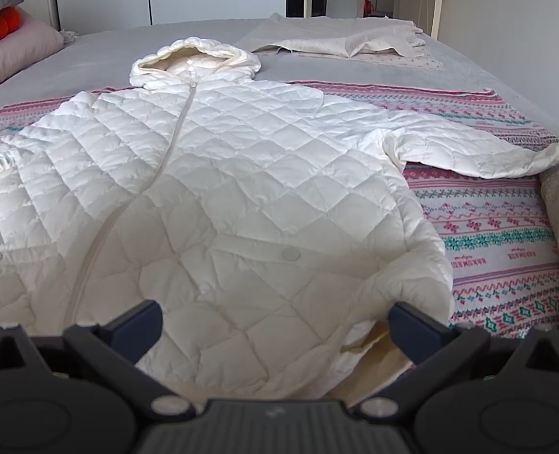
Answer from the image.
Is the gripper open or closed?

It's open.

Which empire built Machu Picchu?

The Inca Empire

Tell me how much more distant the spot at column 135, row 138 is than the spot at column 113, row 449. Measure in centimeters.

33.3 centimeters

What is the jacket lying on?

It is spread out on a colourful patterned cloth over a grey bed-like surface.

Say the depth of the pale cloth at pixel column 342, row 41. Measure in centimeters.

83.0 centimeters

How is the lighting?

The scene is evenly lit, bright enough to see the jacket's quilting clearly.

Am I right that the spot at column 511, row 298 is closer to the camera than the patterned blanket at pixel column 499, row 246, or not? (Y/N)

Y

